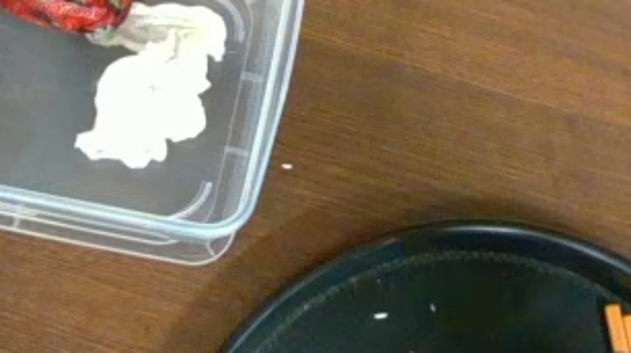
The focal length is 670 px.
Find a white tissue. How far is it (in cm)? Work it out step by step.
Pixel: (173, 33)
Opposite edges: (140, 166), (162, 6)
Size in the image = √((162 - 140)² + (166 - 6)²) = 162 px
Actual size ≈ 9.2 cm
Distance from the camera = focal length × actual size / size in the image = 670 × 9.2 / 162 = 38.0 cm
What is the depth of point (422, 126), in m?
0.413
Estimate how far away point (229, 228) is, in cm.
35.5
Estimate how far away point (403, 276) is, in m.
0.378
